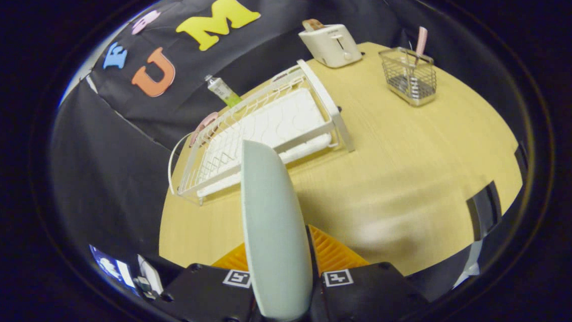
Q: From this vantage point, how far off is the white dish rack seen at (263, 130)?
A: Approx. 40.0 centimetres
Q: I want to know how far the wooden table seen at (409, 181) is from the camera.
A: Approx. 16.7 centimetres
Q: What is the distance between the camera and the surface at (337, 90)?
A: Approx. 36.7 centimetres
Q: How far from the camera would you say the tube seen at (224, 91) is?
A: Approx. 51.5 centimetres
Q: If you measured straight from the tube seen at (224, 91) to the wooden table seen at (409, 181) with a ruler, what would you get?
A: Approx. 61.6 centimetres
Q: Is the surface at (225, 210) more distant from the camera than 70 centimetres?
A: No
